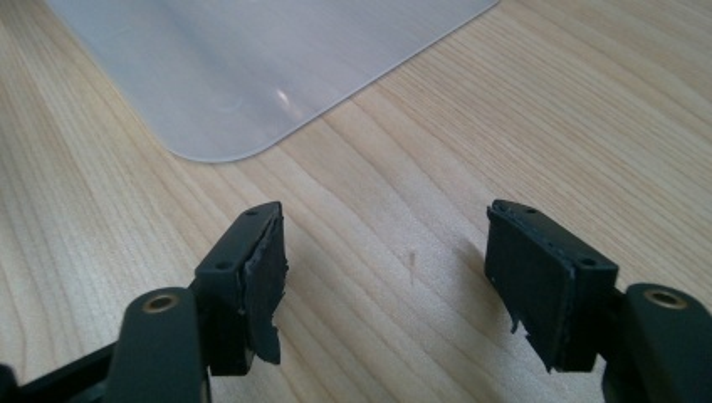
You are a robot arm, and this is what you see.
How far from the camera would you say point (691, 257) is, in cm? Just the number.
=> 10.8
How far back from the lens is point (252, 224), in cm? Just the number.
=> 8.1
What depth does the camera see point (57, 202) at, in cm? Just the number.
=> 11.8
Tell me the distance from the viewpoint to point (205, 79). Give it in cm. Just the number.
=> 14.3
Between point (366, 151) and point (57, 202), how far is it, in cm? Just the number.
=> 10.3
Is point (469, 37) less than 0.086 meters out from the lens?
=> Nope.
